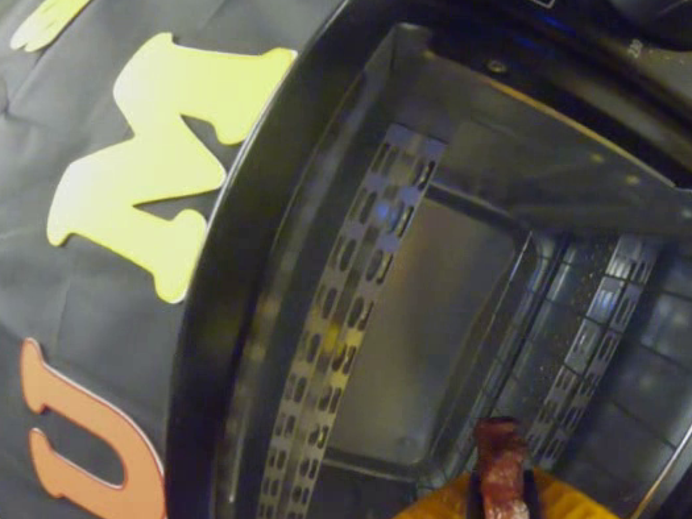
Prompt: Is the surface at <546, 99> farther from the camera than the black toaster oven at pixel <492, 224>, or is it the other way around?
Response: the black toaster oven at pixel <492, 224>

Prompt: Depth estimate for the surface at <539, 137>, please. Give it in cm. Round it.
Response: approx. 11 cm

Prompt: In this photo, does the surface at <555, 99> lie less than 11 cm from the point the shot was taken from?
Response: yes

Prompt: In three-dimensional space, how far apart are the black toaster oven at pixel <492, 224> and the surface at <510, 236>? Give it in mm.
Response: approx. 17 mm

